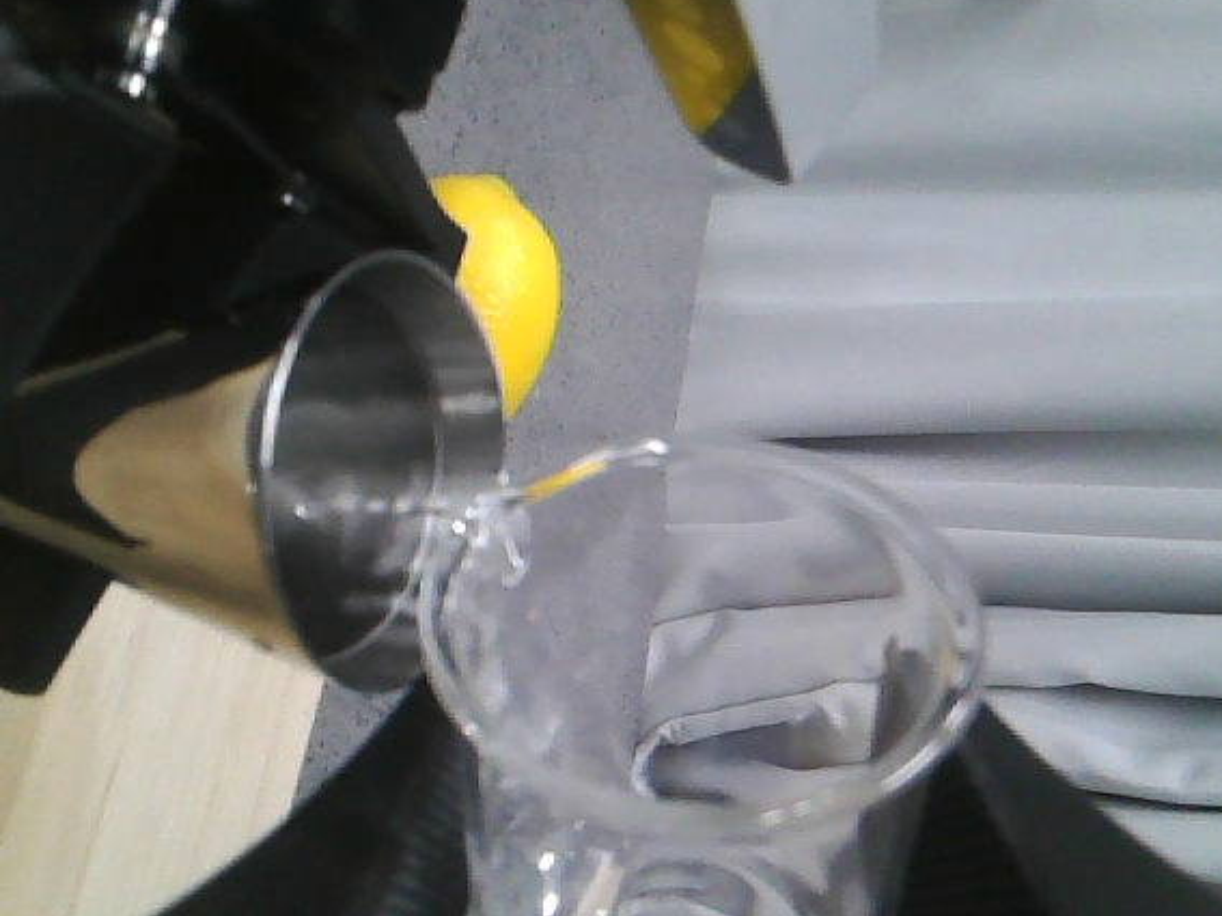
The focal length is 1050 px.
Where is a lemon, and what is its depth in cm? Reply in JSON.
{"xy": [509, 264], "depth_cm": 30.4}
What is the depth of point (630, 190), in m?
0.60
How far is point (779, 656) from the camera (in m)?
0.12
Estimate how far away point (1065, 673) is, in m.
0.55
